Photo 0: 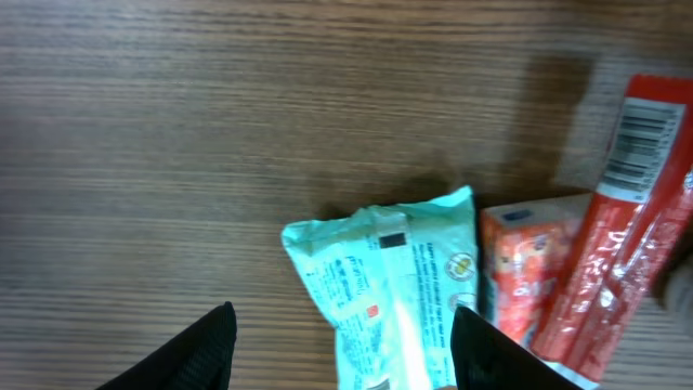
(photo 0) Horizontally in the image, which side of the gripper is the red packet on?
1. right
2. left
1.
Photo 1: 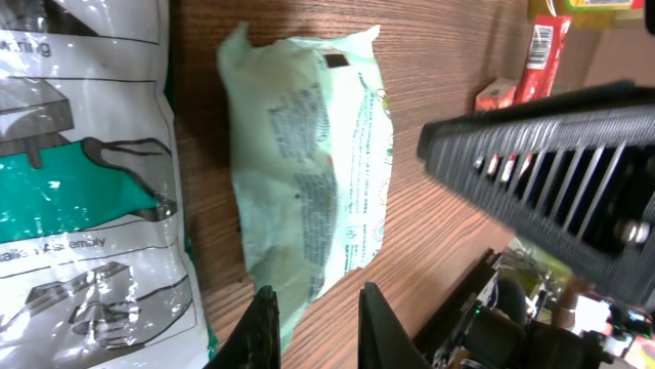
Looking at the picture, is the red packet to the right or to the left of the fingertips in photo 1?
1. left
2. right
2.
